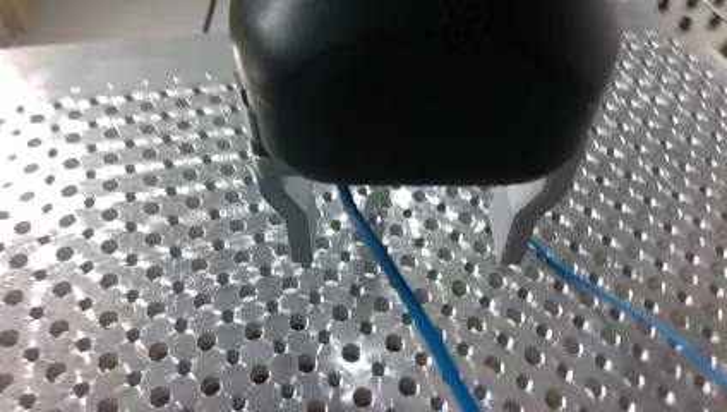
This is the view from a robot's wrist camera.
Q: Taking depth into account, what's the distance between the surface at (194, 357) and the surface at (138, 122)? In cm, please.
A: It's about 15.4 centimeters.
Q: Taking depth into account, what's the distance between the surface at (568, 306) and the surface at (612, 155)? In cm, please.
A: It's about 12.1 centimeters.
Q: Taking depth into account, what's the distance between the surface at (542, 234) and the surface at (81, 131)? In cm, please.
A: It's about 26.4 centimeters.
